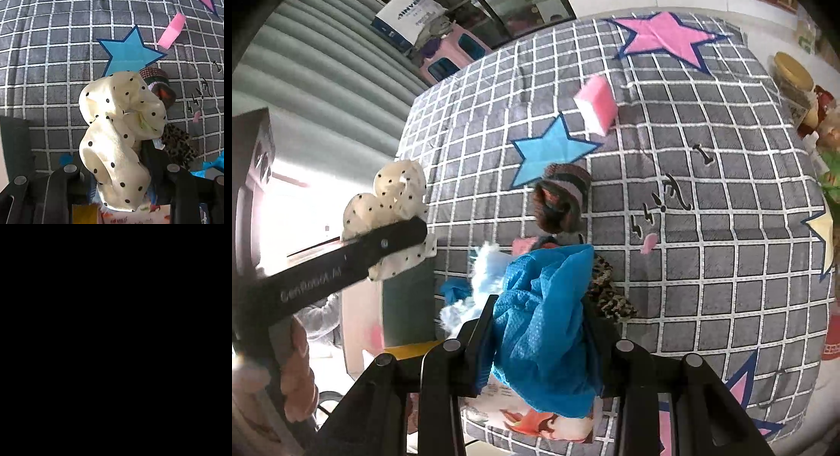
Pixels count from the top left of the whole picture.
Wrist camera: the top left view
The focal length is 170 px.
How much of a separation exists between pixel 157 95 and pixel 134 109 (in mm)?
141

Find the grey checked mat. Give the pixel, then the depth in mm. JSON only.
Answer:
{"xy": [43, 45], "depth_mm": 289}

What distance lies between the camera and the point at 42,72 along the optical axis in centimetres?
28.5

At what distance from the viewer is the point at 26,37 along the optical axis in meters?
0.286

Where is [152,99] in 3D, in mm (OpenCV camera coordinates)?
(26, -7, 102)

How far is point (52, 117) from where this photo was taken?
10.99 inches

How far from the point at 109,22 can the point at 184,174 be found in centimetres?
31.3

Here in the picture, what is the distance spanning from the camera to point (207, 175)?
0.419ft

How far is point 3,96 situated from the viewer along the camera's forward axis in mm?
273

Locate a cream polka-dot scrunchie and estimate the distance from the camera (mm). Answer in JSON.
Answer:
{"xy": [119, 127], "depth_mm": 88}

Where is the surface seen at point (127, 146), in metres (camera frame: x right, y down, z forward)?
(0.008, 0.017, 0.083)

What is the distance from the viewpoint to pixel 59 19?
29.3cm

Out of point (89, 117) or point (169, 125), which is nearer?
point (89, 117)

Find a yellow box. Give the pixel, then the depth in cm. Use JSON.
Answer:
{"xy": [84, 222], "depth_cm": 19.3}

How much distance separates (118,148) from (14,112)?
26.6 cm

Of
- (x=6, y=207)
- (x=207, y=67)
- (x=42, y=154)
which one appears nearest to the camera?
(x=6, y=207)

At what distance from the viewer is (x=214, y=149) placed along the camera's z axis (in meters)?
0.297

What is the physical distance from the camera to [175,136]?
276mm

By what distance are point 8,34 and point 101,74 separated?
229 mm
